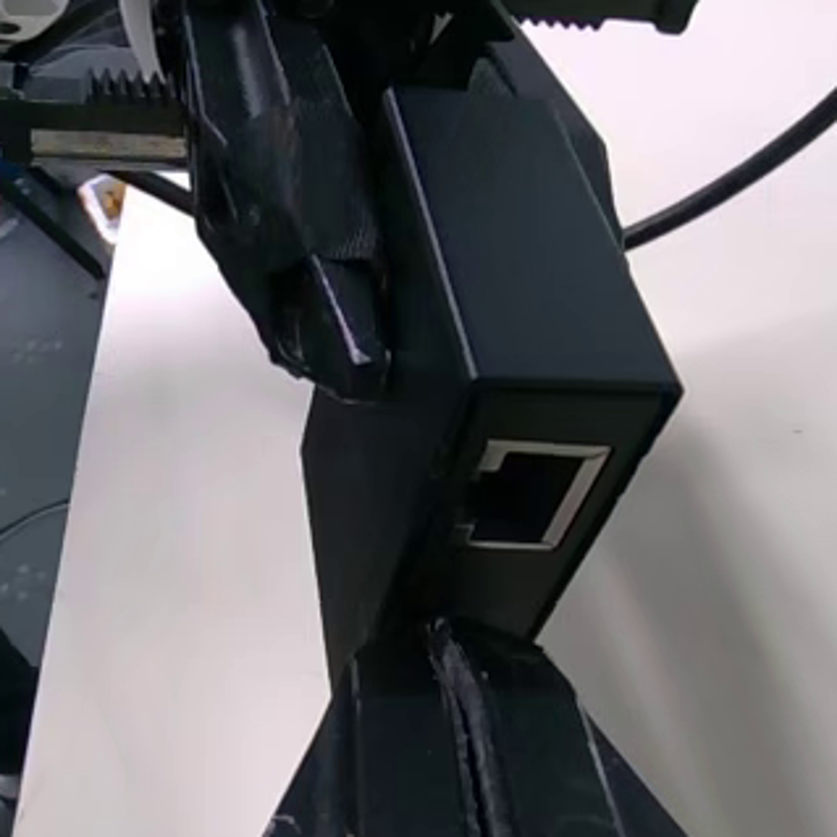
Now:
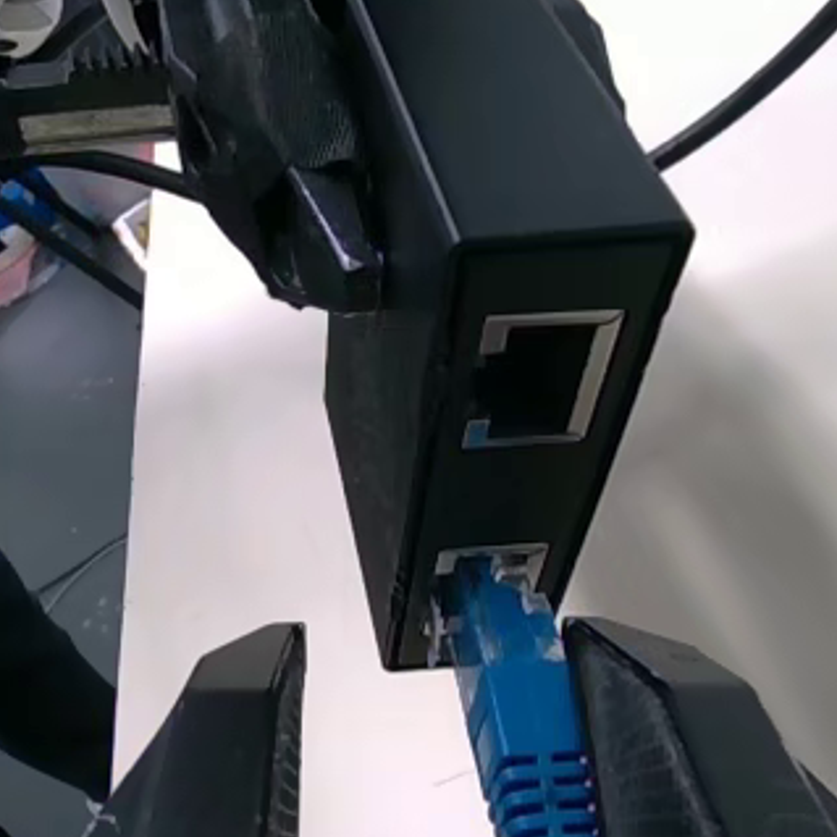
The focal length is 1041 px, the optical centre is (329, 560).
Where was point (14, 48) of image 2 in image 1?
[17, 31]
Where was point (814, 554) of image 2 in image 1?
[731, 634]
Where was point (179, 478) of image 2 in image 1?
[126, 473]
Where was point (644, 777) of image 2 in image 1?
on the gripper
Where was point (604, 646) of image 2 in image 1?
on the gripper
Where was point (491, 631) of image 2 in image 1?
moved
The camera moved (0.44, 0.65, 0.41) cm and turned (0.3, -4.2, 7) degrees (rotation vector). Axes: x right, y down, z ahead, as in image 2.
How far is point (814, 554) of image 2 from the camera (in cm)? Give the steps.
Same point in image 1: (731, 634)
Lens distortion: small
With the camera's turn undone = (731, 634) rotated by (-0.3, 4.2, -7) degrees = (828, 586)
Parallax in y = 586 − 554 = 32 px
Pixels from centre = 586 − 560 = 26 px
Depth = (focal length × move down − pixels from centre × move ahead) ÷ parallax = (1041 × 0.65 − 26 × 0.41) ÷ 32 = (676.65 − 10.66) ÷ 32 = 665.99 ÷ 32 = 20.8 cm
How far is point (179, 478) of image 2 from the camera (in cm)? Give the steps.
Same point in image 1: (126, 473)
Lens distortion: small
With the camera's turn undone = (126, 473) rotated by (-0.3, 4.2, -7) degrees = (196, 500)
Parallax in y = 500 − 478 = 22 px
Pixels from centre = 500 − 560 = -60 px
Depth = (focal length × move down − pixels from centre × move ahead) ÷ parallax = (1041 × 0.65 − (-60) × 0.41) ÷ 22 = (676.65 − (-24.6)) ÷ 22 = 701.25 ÷ 22 = 31.9 cm
